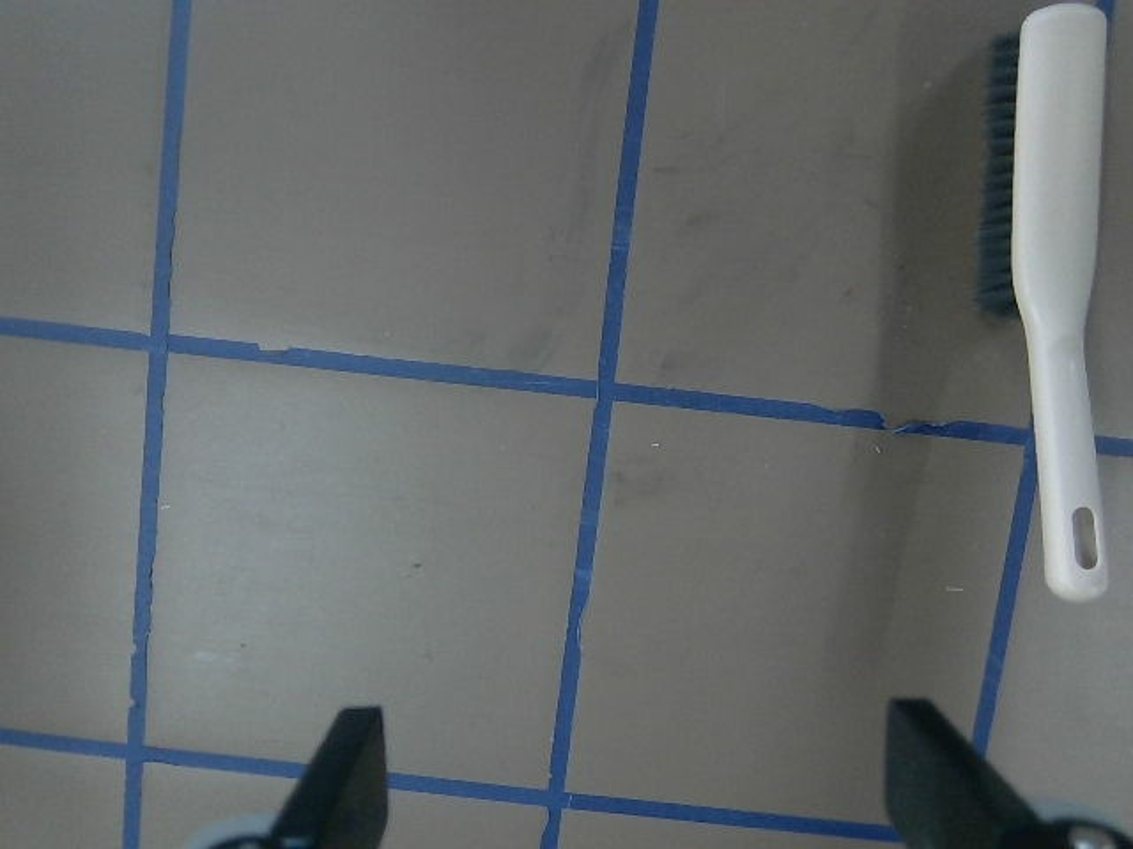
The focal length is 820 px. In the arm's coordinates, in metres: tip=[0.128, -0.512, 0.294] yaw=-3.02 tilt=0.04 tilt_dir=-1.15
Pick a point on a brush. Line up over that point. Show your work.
Brush: at (1048, 71)
Spot straight below the gripper: (600, 501)
Gap right in the image ≈ 0.210 m
Gap up in the image ≈ 0.209 m
Image right, in the arm's axes = (cos(yaw), sin(yaw)) = (cos(-3.02), sin(-3.02)) = (-0.993, -0.121)
Image up, in the arm's axes = (-sin(yaw), cos(yaw)) = (0.121, -0.993)
Move = gap right × image right + gap up × image up = 0.210 × (-0.993, -0.121) + 0.209 × (0.121, -0.993) = (-0.183, -0.233) m
Target = tip + move = (0.128, -0.512) + (-0.183, -0.233) = (-0.055, -0.745) m
Distance to move = √((-0.183)² + (-0.233)²) = 0.296 m
Lined up to begin with (within 0.02 m)? 0.296 ≥ 0.02, so no
